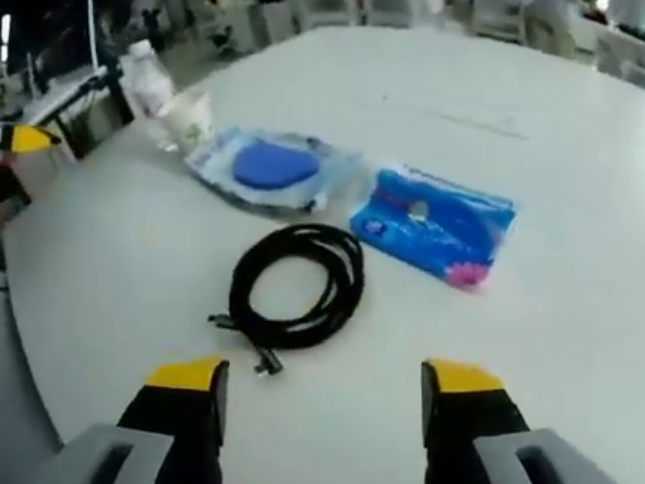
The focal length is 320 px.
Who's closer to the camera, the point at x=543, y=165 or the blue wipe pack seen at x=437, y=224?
Of the point at x=543, y=165 and the blue wipe pack seen at x=437, y=224, the one in front from the camera's view is the blue wipe pack seen at x=437, y=224.
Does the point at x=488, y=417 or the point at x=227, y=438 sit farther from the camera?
Given the point at x=488, y=417 and the point at x=227, y=438, the farther one from the lens is the point at x=227, y=438.
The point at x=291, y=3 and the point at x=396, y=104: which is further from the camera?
Of the pair the point at x=291, y=3 and the point at x=396, y=104, the one farther out is the point at x=291, y=3.
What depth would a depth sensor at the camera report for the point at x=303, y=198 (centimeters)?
From the look of it, the point at x=303, y=198 is 29.3 cm from the camera.
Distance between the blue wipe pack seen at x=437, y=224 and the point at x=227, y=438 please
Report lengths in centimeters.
As the crow flies, the blue wipe pack seen at x=437, y=224 to the point at x=227, y=438 is 22.8 cm.
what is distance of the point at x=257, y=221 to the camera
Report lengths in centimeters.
The point at x=257, y=221 appears at a camera distance of 30.2 cm.
